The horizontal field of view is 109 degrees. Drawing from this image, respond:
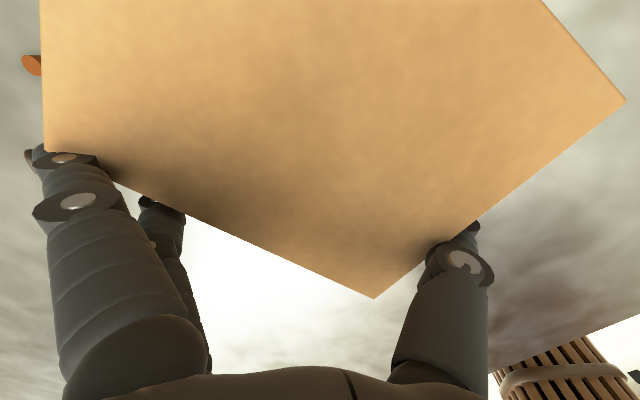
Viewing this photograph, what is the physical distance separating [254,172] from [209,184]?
0.02 metres

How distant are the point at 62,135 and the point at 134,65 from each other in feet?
0.14

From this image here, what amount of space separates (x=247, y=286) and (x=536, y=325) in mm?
325

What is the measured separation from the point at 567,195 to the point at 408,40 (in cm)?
19.6

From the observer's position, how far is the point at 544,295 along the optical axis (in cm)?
23.2

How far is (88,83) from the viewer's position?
7.2 centimetres

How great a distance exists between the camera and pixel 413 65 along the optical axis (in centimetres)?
6.6

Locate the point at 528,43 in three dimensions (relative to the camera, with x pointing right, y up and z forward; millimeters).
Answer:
(57, 42, 62)

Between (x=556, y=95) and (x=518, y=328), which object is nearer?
(x=556, y=95)

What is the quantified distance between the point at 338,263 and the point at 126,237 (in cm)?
8.1

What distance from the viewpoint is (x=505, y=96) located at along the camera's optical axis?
70 mm

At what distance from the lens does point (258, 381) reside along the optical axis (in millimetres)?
34

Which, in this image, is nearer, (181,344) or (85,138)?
(181,344)

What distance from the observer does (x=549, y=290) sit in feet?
0.75

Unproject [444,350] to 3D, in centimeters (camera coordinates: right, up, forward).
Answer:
(3.2, -3.9, 6.0)

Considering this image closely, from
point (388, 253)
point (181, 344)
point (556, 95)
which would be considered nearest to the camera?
point (181, 344)

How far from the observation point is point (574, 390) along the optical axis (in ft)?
1.84

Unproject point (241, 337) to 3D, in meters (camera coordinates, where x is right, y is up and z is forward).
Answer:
(-0.101, -0.177, 0.297)

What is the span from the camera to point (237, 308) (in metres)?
0.26

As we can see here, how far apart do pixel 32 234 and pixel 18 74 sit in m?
0.15

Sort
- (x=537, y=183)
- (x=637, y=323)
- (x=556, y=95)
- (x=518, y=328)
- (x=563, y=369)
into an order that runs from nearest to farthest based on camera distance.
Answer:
1. (x=556, y=95)
2. (x=537, y=183)
3. (x=518, y=328)
4. (x=563, y=369)
5. (x=637, y=323)

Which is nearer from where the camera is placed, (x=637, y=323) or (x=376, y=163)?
(x=376, y=163)

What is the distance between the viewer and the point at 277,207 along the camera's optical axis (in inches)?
3.72
